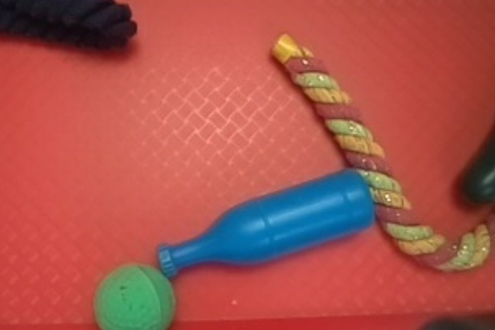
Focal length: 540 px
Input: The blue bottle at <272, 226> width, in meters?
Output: 0.032
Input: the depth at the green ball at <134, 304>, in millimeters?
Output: 257
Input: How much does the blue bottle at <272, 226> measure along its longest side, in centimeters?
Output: 11.0
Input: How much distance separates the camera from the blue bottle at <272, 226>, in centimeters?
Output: 26.3
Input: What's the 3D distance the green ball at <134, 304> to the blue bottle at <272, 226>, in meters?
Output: 0.076
